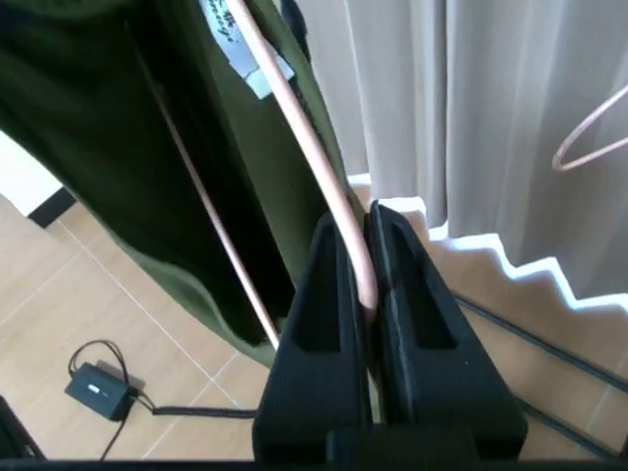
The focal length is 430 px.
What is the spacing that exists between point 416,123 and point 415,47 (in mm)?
202

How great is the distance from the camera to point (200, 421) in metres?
1.123

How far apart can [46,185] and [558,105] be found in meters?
1.700

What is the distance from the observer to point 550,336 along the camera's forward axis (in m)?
0.981

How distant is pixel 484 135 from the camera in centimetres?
84.4

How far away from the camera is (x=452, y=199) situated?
1.048 metres

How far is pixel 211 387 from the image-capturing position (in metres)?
1.167

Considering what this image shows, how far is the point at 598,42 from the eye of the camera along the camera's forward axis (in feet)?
1.850

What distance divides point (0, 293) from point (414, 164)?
1.512 meters

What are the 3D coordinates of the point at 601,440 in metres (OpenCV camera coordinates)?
(0.596, 0.424, 0.860)

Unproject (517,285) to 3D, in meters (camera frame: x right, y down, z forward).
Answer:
(0.518, 0.128, 1.066)

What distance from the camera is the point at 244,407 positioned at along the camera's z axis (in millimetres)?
1113

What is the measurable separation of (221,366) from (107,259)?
62.6cm

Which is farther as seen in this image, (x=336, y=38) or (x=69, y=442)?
(x=69, y=442)

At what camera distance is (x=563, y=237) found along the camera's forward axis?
0.974 m

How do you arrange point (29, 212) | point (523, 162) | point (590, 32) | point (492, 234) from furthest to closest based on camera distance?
point (29, 212) > point (492, 234) > point (523, 162) > point (590, 32)

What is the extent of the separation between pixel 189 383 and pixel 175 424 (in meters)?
0.105

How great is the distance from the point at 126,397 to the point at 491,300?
999 millimetres

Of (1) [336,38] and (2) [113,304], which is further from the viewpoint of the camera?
(2) [113,304]

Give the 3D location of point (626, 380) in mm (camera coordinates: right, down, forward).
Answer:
(684, 316, 906)

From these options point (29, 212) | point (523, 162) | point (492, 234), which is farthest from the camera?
point (29, 212)

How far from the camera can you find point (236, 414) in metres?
1.109

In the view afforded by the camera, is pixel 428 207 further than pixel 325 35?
Yes
